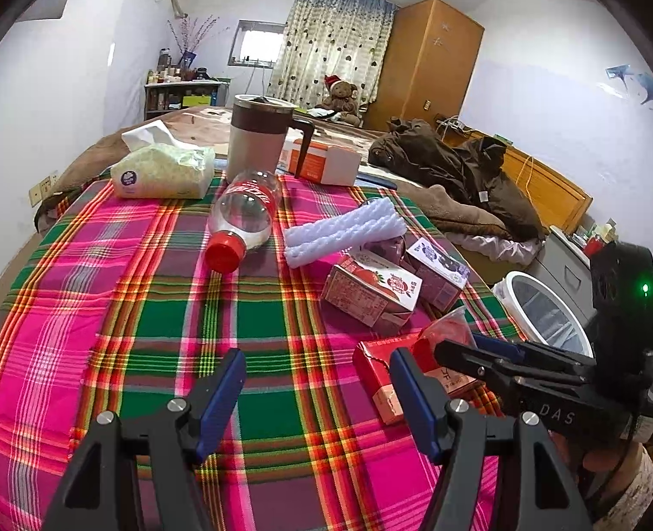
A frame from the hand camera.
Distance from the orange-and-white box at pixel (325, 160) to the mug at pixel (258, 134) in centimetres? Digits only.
12.5
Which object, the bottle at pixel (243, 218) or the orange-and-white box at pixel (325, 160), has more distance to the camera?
orange-and-white box
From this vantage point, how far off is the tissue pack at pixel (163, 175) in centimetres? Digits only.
26.9
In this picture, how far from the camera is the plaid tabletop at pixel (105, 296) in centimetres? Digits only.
15.6
